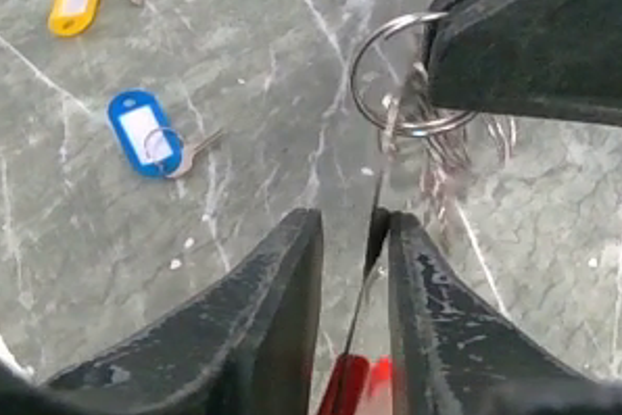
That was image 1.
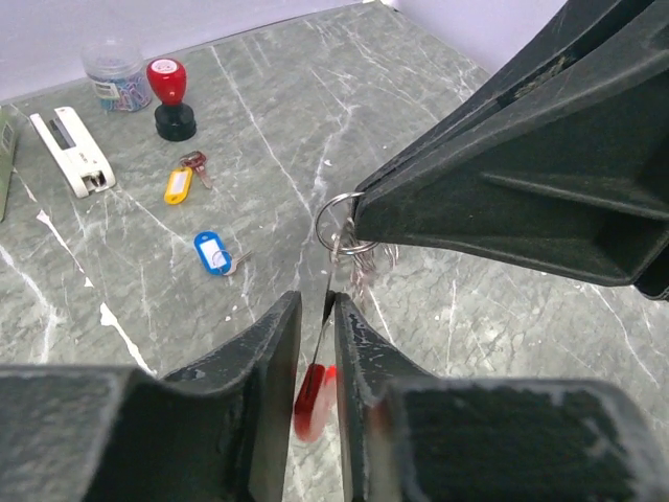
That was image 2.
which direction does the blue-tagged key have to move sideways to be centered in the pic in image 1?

Right.

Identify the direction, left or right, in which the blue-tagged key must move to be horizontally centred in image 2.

Right.

